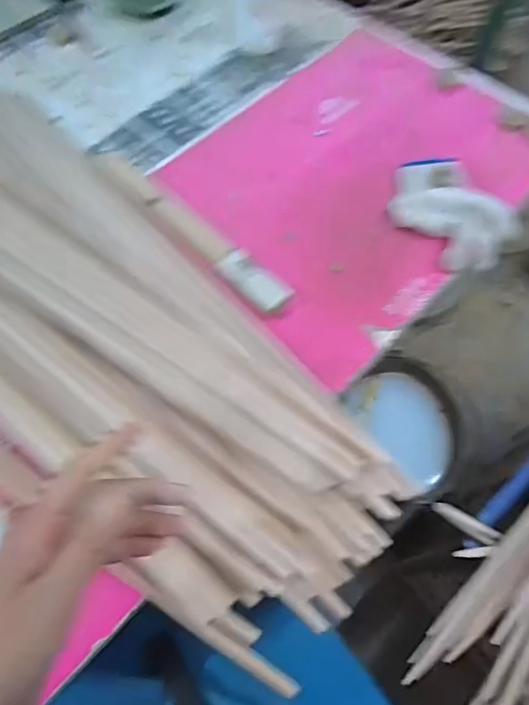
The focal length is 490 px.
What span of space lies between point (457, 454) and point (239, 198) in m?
0.672

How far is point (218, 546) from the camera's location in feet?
1.255

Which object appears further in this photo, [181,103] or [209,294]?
[181,103]

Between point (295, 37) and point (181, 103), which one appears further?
point (295, 37)

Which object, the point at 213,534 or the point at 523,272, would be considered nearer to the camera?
the point at 213,534

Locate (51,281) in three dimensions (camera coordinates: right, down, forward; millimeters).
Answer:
(-214, -72, 495)

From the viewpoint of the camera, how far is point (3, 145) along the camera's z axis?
578mm

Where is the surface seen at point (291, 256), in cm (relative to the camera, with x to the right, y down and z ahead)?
(2.8, -10.0, 51.8)

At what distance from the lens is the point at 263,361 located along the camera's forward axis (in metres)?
0.465

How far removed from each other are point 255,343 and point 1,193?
334mm

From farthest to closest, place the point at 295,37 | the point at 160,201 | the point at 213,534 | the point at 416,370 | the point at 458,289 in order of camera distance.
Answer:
1. the point at 458,289
2. the point at 416,370
3. the point at 295,37
4. the point at 160,201
5. the point at 213,534

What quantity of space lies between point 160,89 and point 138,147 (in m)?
0.108

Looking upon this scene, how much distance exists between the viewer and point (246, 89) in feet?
2.169

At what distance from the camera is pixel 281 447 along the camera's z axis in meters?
0.416

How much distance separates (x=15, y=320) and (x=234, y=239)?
23.1cm

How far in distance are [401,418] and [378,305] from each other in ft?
1.780

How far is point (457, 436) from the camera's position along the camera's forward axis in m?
0.952

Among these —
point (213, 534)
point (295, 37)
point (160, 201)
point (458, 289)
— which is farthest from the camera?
point (458, 289)

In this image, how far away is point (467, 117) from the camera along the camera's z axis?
2.112 feet

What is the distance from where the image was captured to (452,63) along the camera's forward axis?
26.57 inches

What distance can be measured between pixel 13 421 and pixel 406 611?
0.842 m

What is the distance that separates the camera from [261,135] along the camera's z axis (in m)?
0.612

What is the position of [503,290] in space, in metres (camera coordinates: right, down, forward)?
(0.587, -0.152, 1.211)
